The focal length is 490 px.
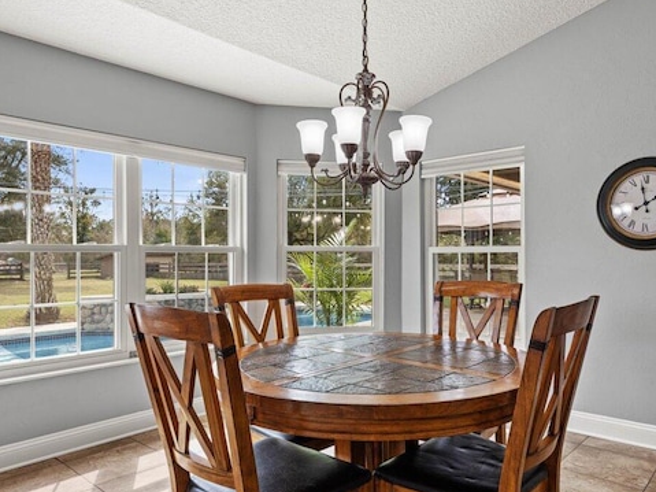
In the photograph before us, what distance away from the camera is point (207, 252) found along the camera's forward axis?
153 inches

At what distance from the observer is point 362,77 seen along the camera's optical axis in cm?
213

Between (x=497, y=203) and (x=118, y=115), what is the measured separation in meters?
2.77

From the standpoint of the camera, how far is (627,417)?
3026 mm

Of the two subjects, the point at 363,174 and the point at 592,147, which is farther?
the point at 592,147

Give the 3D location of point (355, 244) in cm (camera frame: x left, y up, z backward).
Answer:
(-24, 1, -426)

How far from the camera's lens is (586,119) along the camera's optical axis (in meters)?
3.22

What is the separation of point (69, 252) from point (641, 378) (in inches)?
146

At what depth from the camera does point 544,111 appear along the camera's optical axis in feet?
11.2

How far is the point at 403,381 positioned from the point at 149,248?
2465mm

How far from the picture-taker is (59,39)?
2978 millimetres

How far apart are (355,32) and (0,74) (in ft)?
6.70

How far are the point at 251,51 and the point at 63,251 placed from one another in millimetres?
1710

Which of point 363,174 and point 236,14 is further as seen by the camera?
point 236,14

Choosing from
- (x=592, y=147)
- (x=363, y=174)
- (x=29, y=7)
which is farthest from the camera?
(x=592, y=147)

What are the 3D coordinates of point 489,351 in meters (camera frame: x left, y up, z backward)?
(-0.71, -0.46, -2.11)

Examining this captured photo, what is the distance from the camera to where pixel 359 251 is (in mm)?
4253

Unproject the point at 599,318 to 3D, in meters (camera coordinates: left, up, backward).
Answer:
(-1.81, -0.48, -3.16)

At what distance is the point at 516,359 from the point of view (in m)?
1.94

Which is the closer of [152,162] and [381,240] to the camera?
[152,162]

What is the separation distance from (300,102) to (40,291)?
2.33m

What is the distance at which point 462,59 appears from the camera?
3.57m

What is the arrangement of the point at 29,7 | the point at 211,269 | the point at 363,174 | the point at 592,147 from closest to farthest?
1. the point at 363,174
2. the point at 29,7
3. the point at 592,147
4. the point at 211,269
